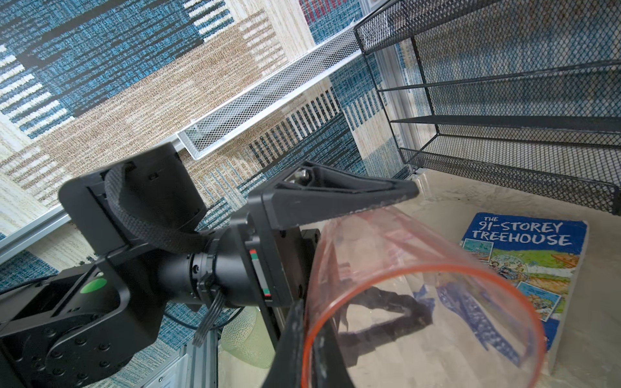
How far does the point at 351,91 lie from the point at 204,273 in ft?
1.74

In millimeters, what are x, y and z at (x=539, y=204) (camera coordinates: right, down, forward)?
(408, 21, 384)

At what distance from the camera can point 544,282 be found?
0.906ft

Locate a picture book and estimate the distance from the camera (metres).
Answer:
[524,262], 0.306 metres

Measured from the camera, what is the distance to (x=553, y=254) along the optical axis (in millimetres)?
293

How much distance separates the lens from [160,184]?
0.15 meters

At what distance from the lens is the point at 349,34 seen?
46.9 cm

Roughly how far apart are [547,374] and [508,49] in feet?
1.42

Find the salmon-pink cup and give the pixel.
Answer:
(386,242)

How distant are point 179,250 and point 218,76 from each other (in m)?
0.39

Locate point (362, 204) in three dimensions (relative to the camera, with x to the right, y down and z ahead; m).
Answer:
(0.028, 0.006, 0.113)

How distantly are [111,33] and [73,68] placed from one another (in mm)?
81

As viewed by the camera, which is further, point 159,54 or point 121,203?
point 159,54

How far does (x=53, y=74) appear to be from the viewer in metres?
0.35

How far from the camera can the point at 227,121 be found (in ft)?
1.33

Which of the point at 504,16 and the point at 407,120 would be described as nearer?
the point at 504,16

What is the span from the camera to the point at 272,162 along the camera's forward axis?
0.52 m

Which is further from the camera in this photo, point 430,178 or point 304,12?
point 430,178

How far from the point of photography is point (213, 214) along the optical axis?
50.3 centimetres
